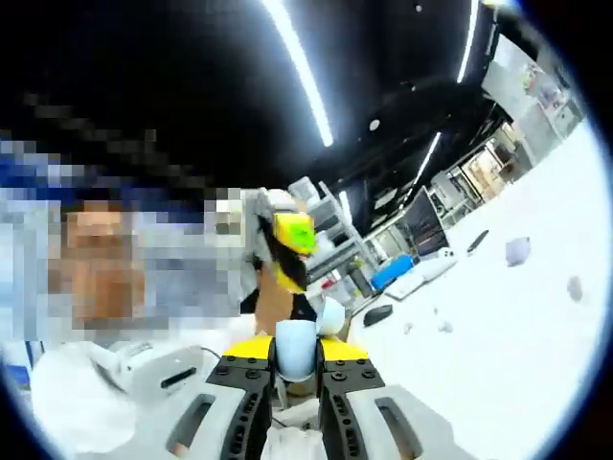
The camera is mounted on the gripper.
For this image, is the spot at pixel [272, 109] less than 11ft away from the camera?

yep

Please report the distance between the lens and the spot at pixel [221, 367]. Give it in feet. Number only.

0.2

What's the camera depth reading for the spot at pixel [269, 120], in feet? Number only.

7.0

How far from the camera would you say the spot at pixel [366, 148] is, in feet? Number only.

10.7

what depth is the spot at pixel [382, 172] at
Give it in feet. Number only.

13.8

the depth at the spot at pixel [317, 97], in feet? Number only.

5.8

